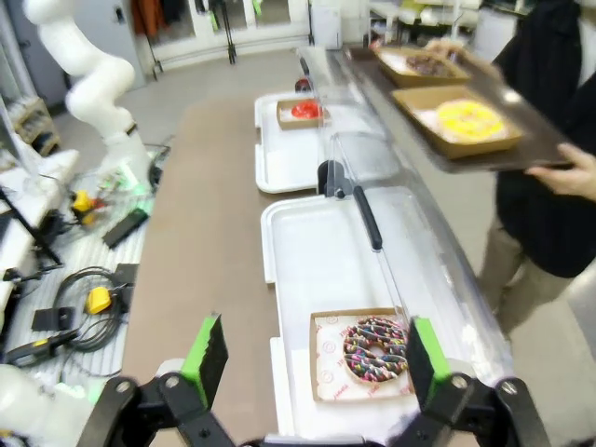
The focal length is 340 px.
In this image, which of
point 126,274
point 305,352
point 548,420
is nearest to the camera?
point 305,352

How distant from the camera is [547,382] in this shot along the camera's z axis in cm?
110.3

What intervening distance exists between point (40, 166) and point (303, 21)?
3.601 m

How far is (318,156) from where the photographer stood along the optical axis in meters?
0.763

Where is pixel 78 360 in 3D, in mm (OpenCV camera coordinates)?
(-500, 296, 613)

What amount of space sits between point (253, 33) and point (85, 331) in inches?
156.83

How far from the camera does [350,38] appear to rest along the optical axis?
376.3 centimetres

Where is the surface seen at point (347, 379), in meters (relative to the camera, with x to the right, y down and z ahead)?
(0.067, 0.203, 0.428)

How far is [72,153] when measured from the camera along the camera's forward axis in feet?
3.753

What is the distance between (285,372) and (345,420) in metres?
0.105

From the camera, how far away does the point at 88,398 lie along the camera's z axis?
54.0 centimetres

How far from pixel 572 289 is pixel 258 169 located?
5.798 feet

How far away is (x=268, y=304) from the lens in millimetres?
531

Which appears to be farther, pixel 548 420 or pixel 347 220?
pixel 548 420

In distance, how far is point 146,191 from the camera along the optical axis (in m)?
0.979

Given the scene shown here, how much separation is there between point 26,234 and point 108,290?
0.463 metres

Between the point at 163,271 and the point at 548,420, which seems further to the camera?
the point at 548,420

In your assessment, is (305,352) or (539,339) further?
(539,339)

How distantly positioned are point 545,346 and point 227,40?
413.5 centimetres

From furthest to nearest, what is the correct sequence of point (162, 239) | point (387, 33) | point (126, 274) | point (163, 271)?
point (387, 33)
point (126, 274)
point (162, 239)
point (163, 271)

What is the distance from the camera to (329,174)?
61.9cm

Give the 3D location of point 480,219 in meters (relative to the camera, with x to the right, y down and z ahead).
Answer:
(1.025, -0.062, 1.717)

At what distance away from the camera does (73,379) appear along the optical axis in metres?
0.571
